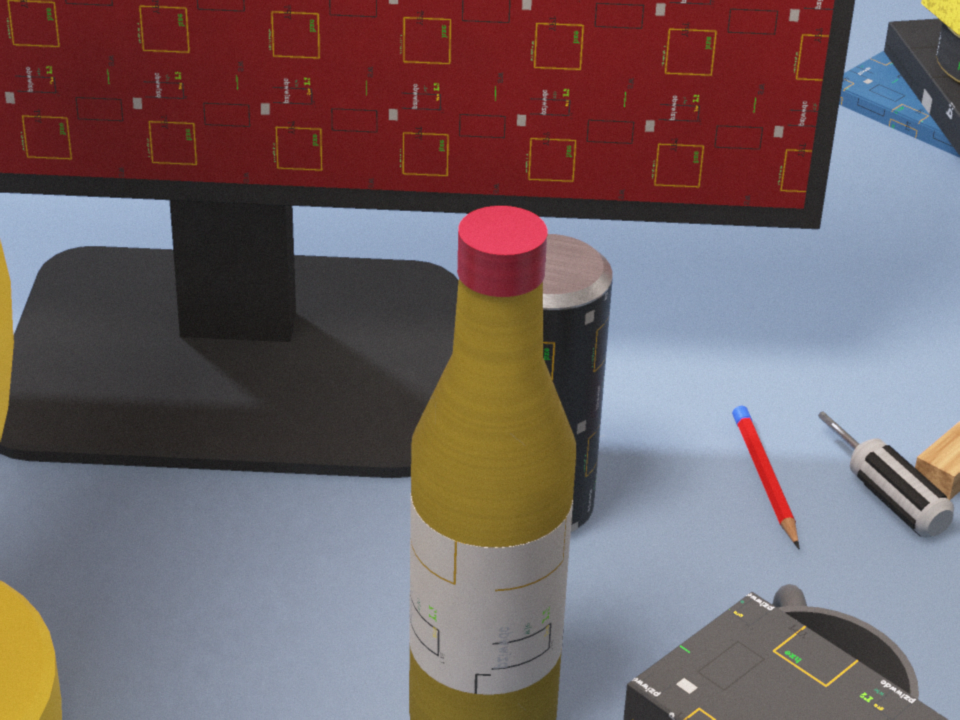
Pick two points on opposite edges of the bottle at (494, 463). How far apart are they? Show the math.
Real size: about 5.8 cm
Edge pixels: (411, 462), (574, 464)
Size in the image = sqrt((574 - 411)^2 + (464 - 462)^2) = 163 px
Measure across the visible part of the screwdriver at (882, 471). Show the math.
Real size: about 2.0 cm
Edge pixels: (868, 487), (898, 454)
Size in the image = sqrt((898 - 868)^2 + (487 - 454)^2) = 45 px
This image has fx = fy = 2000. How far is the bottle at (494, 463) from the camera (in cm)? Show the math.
Depth = focal length * real size / size in the image = 2000 * 5.8 / 163 = 71.2 cm
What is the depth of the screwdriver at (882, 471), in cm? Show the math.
Depth = focal length * real size / size in the image = 2000 * 2.0 / 45 = 88.9 cm
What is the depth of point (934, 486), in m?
0.90
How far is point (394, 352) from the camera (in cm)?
98.5
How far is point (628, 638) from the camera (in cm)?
84.4
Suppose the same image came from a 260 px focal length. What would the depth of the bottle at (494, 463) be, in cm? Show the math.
Depth = focal length * real size / size in the image = 260 * 5.8 / 163 = 9.3 cm
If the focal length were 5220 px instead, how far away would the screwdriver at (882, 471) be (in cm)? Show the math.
Depth = focal length * real size / size in the image = 5220 * 2.0 / 45 = 232.0 cm
